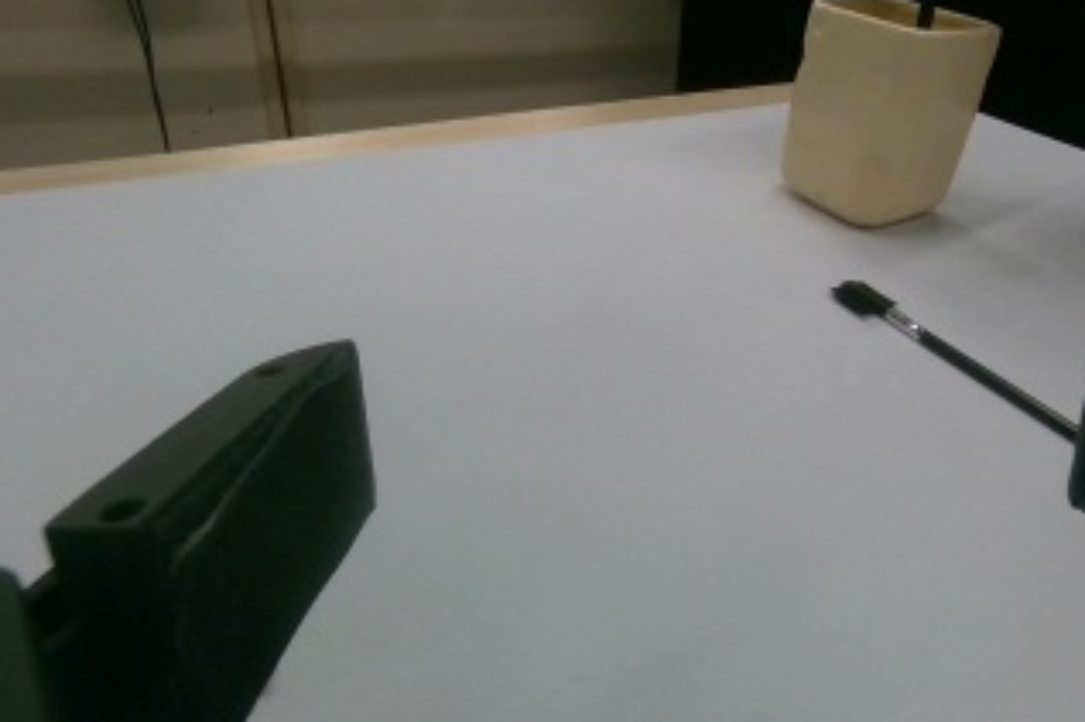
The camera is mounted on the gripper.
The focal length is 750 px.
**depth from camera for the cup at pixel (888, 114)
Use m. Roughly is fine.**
about 0.38 m

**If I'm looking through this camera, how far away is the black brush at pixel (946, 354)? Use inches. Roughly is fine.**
about 13 in

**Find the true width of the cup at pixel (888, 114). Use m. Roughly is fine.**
about 0.10 m

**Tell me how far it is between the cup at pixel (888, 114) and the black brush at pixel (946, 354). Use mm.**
about 138 mm

